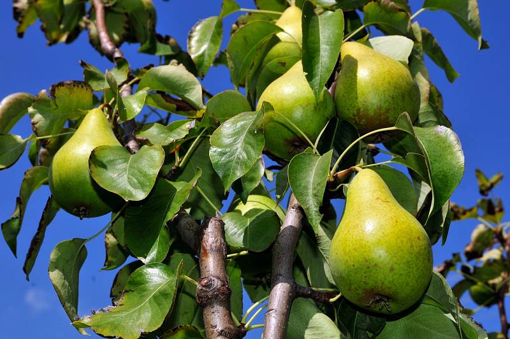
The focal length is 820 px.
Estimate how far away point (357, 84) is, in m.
0.625
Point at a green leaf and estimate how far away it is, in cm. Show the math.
Location: (68, 273)
Edge pixels: (67, 240), (80, 332)
Apparent size = sqrt((80 - 67)^2 + (332 - 240)^2) = 93 px
Actual size ≈ 7.3 cm
Distance from the camera = focal length * actual size / apparent size = 820 * 7.3 / 93 = 64.4 cm
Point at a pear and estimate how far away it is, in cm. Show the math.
Location: (379, 249)
Edge pixels: (361, 170), (393, 313)
Apparent size = sqrt((393 - 361)^2 + (313 - 170)^2) = 147 px
Actual size ≈ 9.6 cm
Distance from the camera = focal length * actual size / apparent size = 820 * 9.6 / 147 = 53.6 cm
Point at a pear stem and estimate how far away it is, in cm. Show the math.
Location: (356, 142)
Edge pixels: (331, 170), (393, 126)
Apparent size = sqrt((393 - 331)^2 + (170 - 126)^2) = 76 px
Actual size ≈ 5.5 cm
Distance from the camera = focal length * actual size / apparent size = 820 * 5.5 / 76 = 59.3 cm
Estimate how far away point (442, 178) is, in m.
0.556
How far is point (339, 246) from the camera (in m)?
0.548
